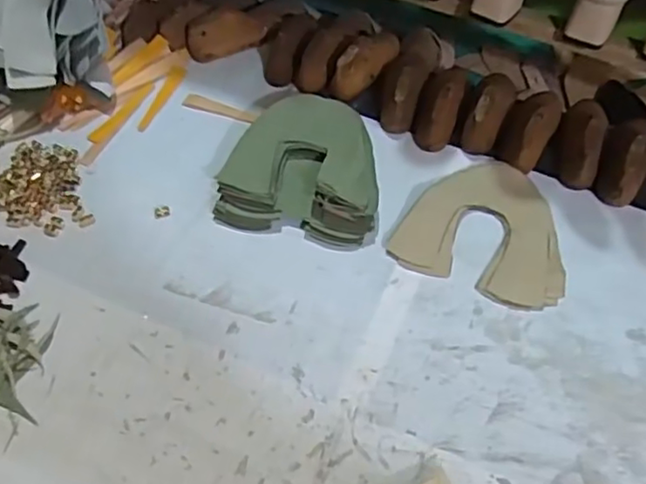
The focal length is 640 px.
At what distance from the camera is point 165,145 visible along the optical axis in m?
0.780

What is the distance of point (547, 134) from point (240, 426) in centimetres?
46.9

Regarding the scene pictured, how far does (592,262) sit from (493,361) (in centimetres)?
16.0

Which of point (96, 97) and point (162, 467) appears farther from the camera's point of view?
point (96, 97)

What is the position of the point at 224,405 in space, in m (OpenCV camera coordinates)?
(-0.090, 0.149, 0.582)

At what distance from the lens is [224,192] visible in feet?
2.283

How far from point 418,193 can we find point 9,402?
0.468 meters

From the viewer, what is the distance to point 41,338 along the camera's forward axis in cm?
61.4

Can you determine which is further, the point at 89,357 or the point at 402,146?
the point at 402,146

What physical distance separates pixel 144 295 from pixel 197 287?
54 millimetres

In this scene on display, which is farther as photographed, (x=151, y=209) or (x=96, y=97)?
(x=96, y=97)

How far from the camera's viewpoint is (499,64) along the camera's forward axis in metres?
1.073

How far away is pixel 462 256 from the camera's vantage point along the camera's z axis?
681 millimetres

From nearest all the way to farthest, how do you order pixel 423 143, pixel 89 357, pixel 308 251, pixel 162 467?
pixel 162 467 < pixel 89 357 < pixel 308 251 < pixel 423 143

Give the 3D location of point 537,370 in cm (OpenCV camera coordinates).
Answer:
(20.0, 12.0, 60.8)

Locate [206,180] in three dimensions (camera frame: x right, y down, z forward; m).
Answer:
(-0.136, -0.072, 0.741)

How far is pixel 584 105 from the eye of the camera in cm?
75.8

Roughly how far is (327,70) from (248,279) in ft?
1.049

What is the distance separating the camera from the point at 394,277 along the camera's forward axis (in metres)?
0.667

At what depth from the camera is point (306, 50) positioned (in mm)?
817

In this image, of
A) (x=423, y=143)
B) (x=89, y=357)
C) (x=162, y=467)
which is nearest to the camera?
(x=162, y=467)

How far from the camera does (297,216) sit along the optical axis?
0.700m

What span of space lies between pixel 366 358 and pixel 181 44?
0.500 m
